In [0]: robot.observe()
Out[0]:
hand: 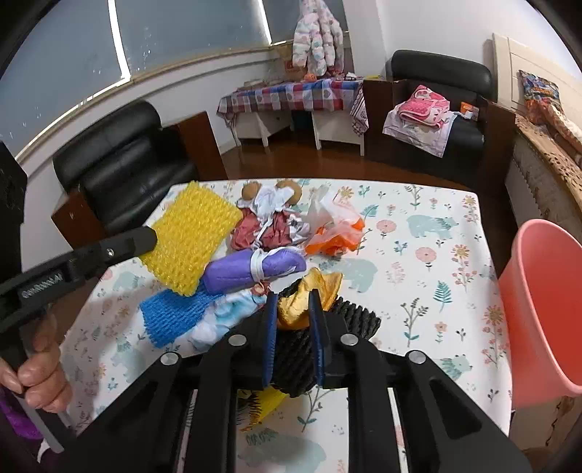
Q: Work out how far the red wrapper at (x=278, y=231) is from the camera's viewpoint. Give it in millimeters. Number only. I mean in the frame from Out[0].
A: 222
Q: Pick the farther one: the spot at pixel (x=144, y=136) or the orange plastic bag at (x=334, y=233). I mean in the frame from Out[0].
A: spot at pixel (x=144, y=136)
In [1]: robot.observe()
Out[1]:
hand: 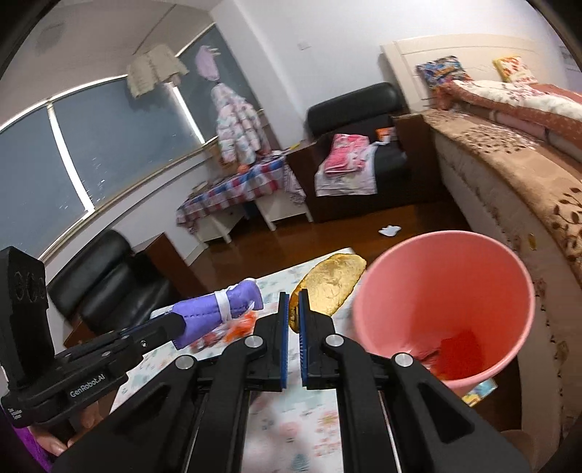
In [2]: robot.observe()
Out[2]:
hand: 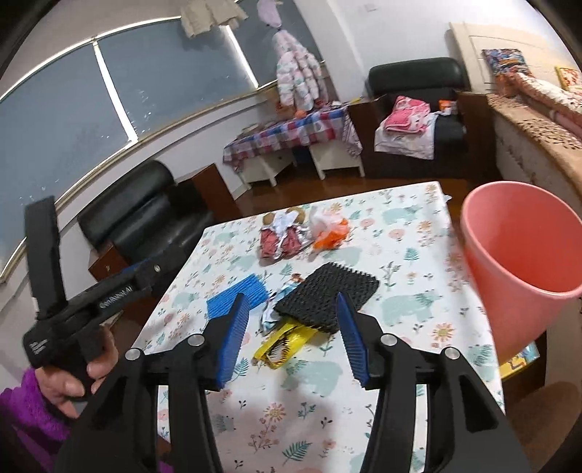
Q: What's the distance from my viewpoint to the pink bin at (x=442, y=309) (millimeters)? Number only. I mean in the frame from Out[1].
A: 303
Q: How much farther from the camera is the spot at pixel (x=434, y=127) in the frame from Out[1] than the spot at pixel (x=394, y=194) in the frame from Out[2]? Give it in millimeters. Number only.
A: 527
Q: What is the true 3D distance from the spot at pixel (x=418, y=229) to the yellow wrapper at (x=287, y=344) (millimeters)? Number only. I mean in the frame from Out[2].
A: 231
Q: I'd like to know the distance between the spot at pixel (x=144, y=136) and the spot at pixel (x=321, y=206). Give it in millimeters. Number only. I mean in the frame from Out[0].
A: 1457
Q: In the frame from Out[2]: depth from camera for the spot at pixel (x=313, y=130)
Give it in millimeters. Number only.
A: 1450
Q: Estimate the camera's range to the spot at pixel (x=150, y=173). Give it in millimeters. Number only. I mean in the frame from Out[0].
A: 1006
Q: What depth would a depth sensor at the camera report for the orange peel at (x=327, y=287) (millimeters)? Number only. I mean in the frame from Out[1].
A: 136
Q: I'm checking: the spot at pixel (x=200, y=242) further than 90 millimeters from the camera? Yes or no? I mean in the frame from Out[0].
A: yes
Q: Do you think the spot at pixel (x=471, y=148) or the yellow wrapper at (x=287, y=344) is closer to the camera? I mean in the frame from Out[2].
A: yellow wrapper at (x=287, y=344)
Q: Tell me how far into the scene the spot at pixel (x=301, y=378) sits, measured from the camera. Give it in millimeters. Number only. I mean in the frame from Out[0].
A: 107
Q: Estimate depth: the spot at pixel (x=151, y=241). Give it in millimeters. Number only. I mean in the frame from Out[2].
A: 1180
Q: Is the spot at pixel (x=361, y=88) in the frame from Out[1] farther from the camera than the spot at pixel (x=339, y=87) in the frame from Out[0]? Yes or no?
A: yes
